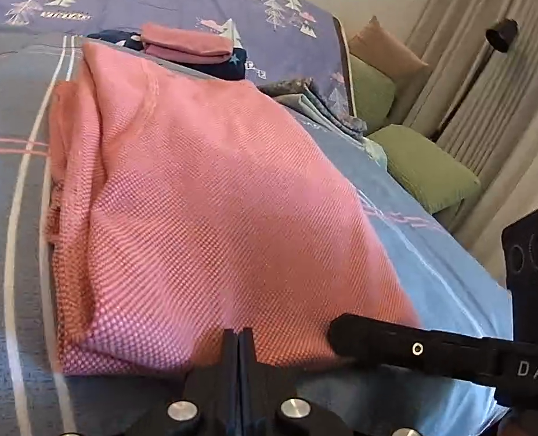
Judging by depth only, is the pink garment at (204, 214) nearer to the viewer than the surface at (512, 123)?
Yes.
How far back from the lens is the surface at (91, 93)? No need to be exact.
Estimated at 18 cm.
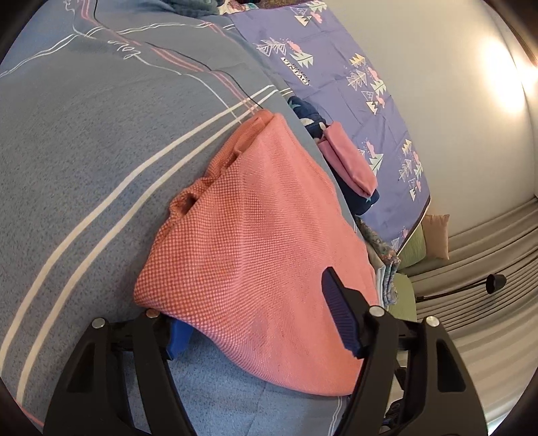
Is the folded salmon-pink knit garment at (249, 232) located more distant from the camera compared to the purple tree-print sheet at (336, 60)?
No.
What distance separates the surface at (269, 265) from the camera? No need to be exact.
About 14 cm from the camera.
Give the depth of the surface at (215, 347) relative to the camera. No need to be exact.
Roughly 10 cm from the viewpoint.
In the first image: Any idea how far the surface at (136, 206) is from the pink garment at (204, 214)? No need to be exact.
About 3 cm, straight-line.
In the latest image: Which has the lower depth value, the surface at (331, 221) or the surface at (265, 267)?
Pretty sure it's the surface at (265, 267).
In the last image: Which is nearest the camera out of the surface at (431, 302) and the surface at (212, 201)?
Looks like the surface at (212, 201).
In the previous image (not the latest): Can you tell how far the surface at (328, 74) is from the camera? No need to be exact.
142 cm.
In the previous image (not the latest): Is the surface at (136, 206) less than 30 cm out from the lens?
Yes.
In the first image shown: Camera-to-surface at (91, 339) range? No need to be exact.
Estimated at 9 cm.
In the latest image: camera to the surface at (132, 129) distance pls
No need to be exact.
Maybe 10 cm.
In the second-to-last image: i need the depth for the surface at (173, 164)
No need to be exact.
Depth: 16 cm.
